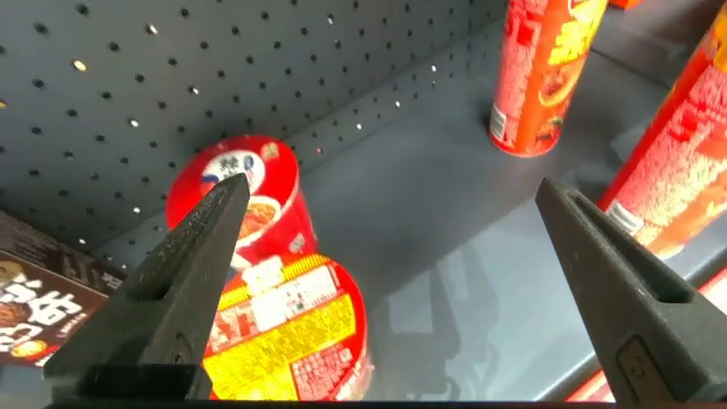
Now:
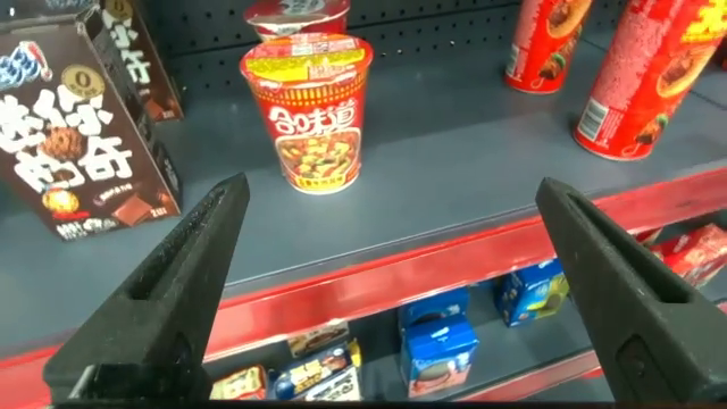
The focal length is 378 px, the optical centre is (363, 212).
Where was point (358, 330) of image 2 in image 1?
hidden
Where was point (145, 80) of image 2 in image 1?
[74, 311]
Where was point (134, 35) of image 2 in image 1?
[36, 286]
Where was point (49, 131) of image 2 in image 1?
out of view
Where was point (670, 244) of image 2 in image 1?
hidden
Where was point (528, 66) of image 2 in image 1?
[521, 133]
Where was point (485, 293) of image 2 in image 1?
hidden
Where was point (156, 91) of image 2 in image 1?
[92, 311]
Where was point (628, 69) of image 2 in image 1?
[669, 193]
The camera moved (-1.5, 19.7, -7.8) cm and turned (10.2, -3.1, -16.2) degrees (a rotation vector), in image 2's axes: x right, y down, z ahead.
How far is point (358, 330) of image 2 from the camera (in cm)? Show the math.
Same point in image 1: hidden, so can't triangulate
Depth by eye ≈ 67.5 cm
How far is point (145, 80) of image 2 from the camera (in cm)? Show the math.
Same point in image 1: (74, 311)
Lens distortion: small
With the camera's turn undone = (74, 311) rotated by (-10.2, 3.1, 16.2) degrees = (68, 296)
Disparity in y = 296 − 80 = 216 px
Pixels from centre = 296 − 212 = 84 px
Depth = (focal length × move down − pixels from centre × move ahead) ÷ disparity = (378 × 19.7 − 84 × (-7.8)) ÷ 216 = (7446.6 − (-655.2)) ÷ 216 = 8101.8 ÷ 216 = 37.5 cm
